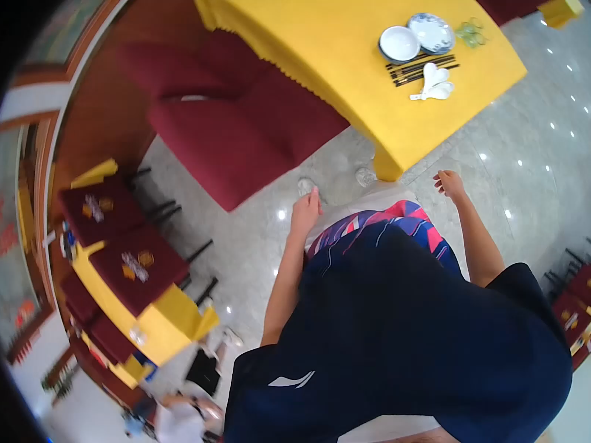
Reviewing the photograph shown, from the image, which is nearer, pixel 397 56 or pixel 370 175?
pixel 397 56

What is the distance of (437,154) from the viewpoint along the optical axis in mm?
1211

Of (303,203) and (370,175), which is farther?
(370,175)

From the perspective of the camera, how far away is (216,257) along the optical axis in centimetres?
173.9

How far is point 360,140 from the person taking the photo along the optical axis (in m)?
1.327

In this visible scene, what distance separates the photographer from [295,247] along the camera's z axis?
513mm

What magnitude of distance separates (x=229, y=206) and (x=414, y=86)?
2.097 ft

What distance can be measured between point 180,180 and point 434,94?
5.639ft

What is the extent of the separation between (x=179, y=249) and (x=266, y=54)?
1.432 meters

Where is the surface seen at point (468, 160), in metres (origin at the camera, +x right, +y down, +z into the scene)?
(1.194, -0.449, 1.203)

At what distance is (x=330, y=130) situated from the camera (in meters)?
0.906

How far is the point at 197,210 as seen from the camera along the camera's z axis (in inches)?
64.72

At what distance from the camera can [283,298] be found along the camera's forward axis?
458 millimetres

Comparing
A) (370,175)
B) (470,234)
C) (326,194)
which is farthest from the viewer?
(326,194)

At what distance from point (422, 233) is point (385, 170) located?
530 millimetres

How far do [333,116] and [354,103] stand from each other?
306 millimetres

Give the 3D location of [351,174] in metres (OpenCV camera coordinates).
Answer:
(0.347, -0.296, 1.369)

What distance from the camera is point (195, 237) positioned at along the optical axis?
1649mm

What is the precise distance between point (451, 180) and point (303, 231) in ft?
1.375

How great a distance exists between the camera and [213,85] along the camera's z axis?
666 millimetres

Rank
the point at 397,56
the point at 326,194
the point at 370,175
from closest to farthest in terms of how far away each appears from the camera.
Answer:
the point at 397,56, the point at 370,175, the point at 326,194

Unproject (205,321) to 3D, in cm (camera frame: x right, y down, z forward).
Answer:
(-57.9, 60.9, 123.9)
